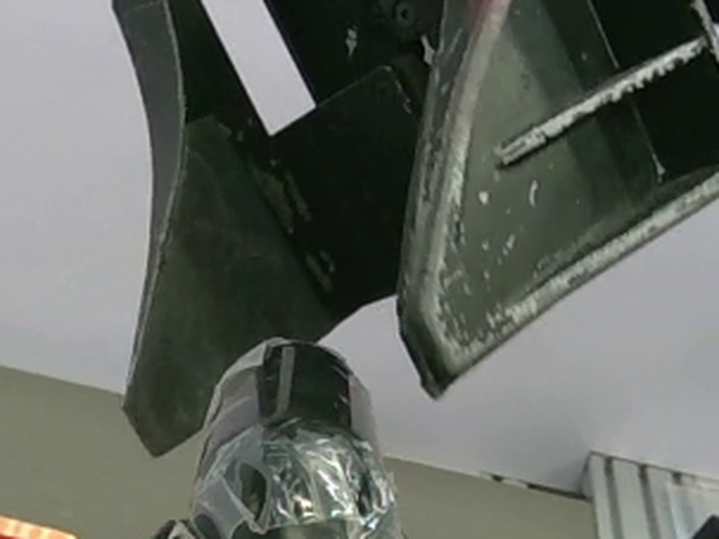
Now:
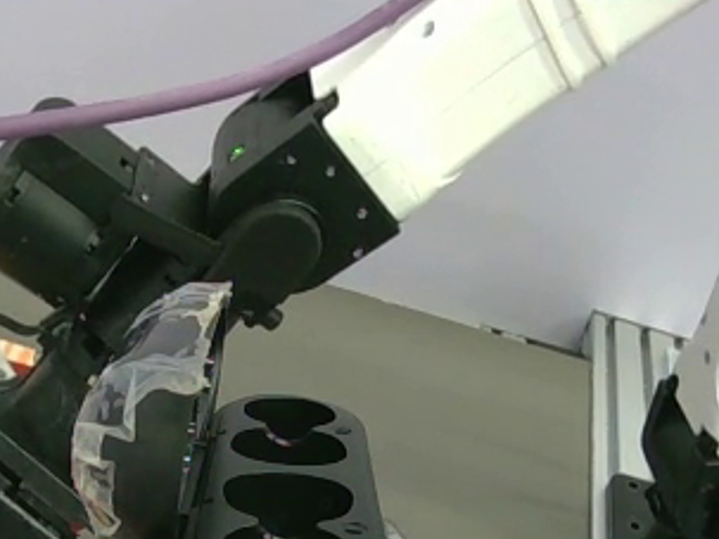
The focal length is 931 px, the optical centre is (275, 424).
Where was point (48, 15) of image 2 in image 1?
[48, 206]
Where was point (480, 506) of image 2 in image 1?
out of view
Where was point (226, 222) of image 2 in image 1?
moved
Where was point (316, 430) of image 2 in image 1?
moved
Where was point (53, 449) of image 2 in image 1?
out of view
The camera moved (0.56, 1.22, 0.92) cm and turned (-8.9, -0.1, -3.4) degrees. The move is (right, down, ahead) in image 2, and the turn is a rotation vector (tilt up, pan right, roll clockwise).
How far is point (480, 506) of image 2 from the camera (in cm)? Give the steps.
Same point in image 1: out of view, so can't triangulate
Depth ≈ 60.2 cm
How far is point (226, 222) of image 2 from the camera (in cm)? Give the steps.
Same point in image 1: it moved, so can't triangulate
Depth ≈ 34.3 cm
